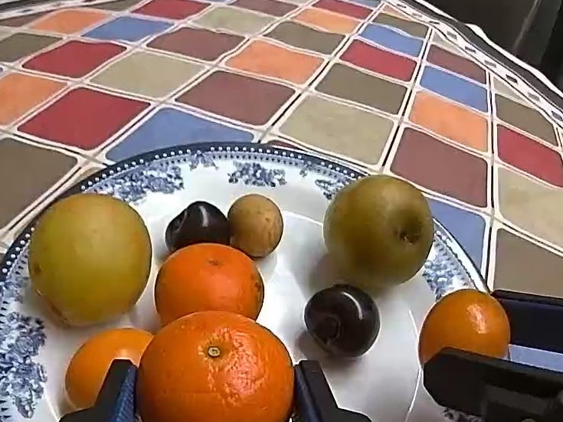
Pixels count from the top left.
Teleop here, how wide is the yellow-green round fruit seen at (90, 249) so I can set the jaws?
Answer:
44 mm.
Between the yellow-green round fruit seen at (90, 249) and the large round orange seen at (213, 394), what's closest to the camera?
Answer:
The large round orange.
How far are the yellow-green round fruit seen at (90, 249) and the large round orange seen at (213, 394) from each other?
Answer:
80 mm.
